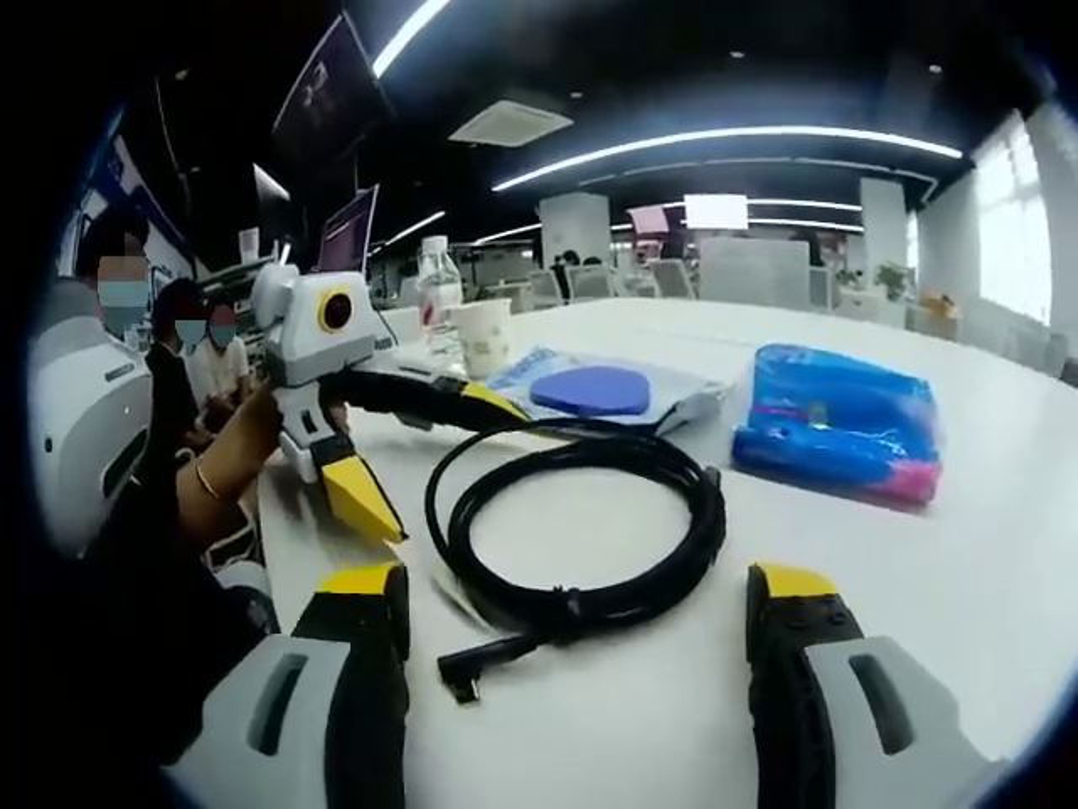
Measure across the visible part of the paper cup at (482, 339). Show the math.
Physical size: about 5.9 cm
Opposite edges: (461, 342), (513, 336)
Size in the image = sqrt((513 - 461)^2 + (342 - 336)^2) = 52 px
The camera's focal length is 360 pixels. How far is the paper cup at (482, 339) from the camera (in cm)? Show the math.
Depth = focal length * physical size / size in the image = 360 * 5.9 / 52 = 40.8 cm
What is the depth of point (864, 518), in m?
0.128
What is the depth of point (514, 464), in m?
0.196
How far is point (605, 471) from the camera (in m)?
0.201
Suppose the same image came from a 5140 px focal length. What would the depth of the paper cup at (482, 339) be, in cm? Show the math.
Depth = focal length * physical size / size in the image = 5140 * 5.9 / 52 = 583.2 cm
